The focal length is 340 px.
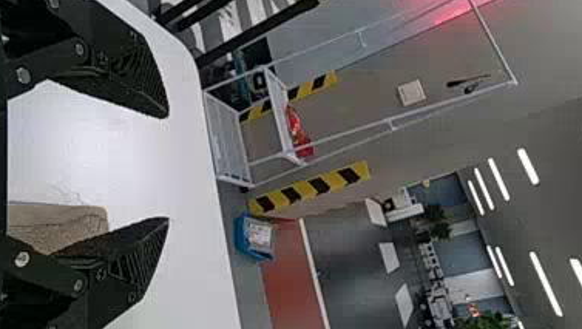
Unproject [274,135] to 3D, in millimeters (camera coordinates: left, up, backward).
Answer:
(112, 191, -2191)

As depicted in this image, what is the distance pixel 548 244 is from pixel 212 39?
6.515m

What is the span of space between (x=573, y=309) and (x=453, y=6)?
6.531 metres

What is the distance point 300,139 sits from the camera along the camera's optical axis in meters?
1.881

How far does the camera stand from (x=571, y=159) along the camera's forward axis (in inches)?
152.93

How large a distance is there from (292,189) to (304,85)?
67.7 centimetres

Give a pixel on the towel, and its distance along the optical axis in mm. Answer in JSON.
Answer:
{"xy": [64, 221], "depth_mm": 232}

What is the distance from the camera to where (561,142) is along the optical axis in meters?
3.996

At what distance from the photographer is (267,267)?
2.285m

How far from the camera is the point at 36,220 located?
21.8 centimetres

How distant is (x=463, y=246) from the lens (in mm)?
13614

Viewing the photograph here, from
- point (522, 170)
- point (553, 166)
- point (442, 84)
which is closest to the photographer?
point (442, 84)

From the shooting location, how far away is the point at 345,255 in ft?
13.268

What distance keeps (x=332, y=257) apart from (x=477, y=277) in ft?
40.271

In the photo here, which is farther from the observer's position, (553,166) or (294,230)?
(553,166)

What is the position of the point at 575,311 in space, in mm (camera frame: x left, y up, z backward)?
(-4889, -2529, -5742)

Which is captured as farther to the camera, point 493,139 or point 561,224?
point 561,224

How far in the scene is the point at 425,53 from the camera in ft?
6.266
